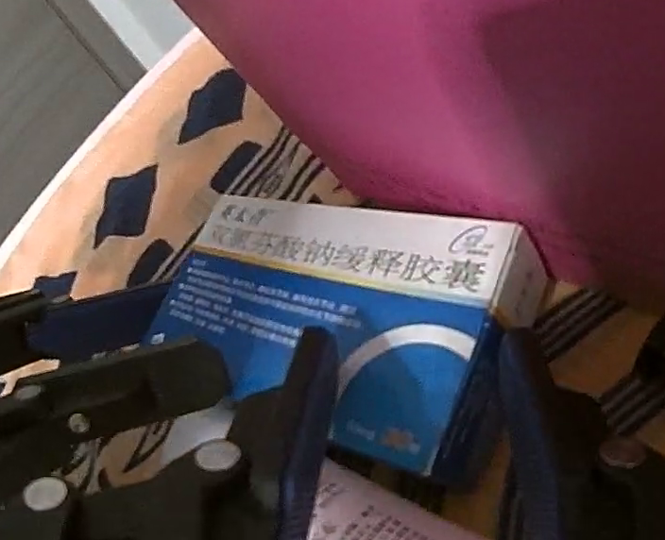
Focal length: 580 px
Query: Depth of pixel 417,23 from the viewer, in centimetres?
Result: Its depth is about 8.6 centimetres.
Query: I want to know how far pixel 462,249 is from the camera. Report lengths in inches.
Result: That's 5.2 inches.
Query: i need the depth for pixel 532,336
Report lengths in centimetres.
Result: Roughly 10.8 centimetres from the viewpoint.
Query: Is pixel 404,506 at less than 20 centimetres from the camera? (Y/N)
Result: Y
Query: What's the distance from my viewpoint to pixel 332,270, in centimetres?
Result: Depth: 15.0 centimetres.
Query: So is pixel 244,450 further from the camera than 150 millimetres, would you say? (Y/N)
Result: N
